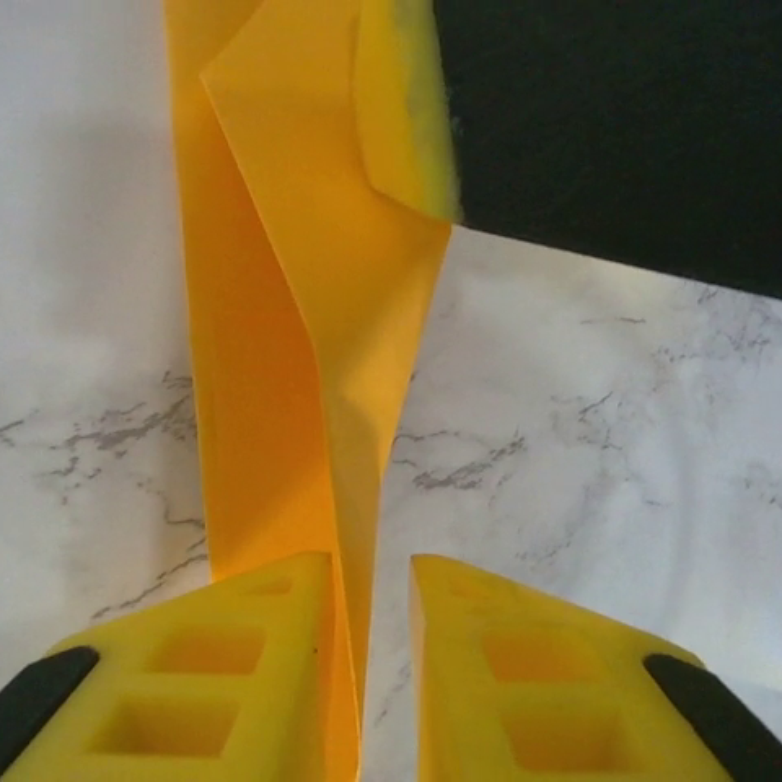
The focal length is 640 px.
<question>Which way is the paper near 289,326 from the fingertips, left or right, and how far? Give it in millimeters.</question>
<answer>13 mm left</answer>
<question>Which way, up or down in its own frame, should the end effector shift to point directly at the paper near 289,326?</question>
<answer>up</answer>
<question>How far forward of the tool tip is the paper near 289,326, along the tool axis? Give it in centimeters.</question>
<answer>2.1 cm</answer>
